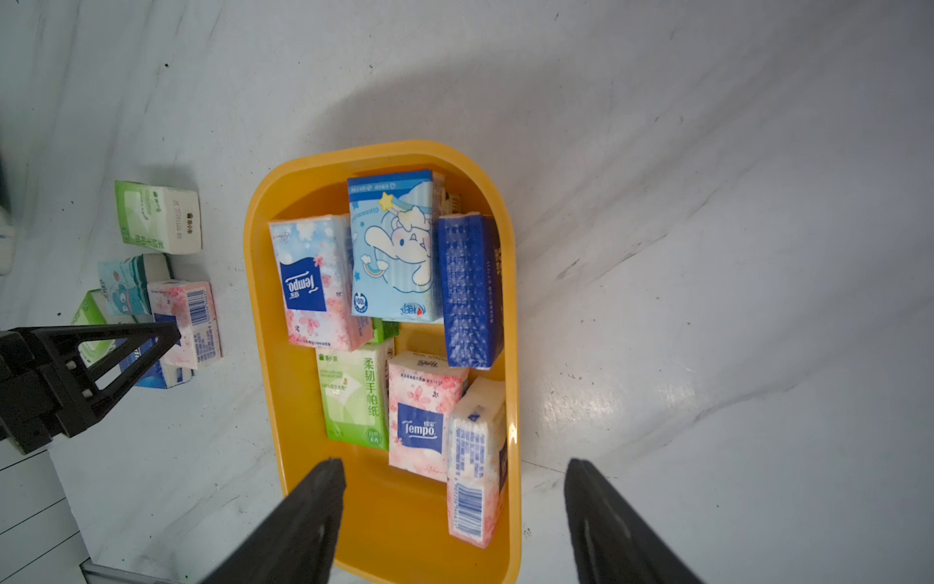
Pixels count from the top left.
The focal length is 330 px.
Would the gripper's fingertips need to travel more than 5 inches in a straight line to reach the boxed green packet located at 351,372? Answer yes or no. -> yes
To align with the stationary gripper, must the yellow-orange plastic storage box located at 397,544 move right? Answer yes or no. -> yes
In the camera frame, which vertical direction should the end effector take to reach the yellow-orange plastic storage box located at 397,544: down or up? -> down
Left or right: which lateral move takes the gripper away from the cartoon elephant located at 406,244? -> right
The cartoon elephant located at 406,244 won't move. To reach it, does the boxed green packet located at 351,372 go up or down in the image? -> up
